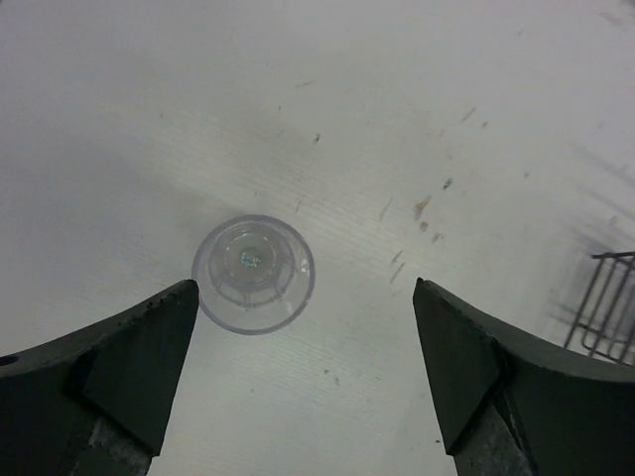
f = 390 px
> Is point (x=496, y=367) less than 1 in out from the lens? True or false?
False.
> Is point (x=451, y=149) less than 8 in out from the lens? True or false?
False.
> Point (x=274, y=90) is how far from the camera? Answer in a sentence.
The distance between the camera and point (x=274, y=90) comes out to 10.3 in.
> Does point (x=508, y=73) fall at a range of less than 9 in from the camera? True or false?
False.
